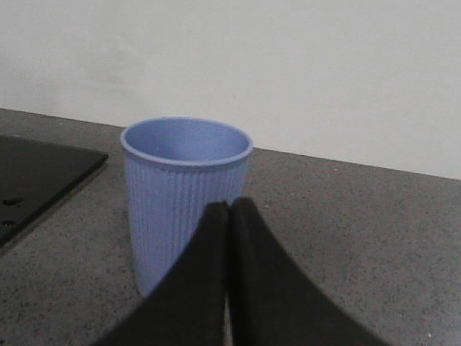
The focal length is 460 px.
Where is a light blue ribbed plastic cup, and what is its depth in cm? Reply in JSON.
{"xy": [184, 163], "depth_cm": 25.2}
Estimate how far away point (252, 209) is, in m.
0.10
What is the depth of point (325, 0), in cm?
53.4
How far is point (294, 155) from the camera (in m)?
0.56
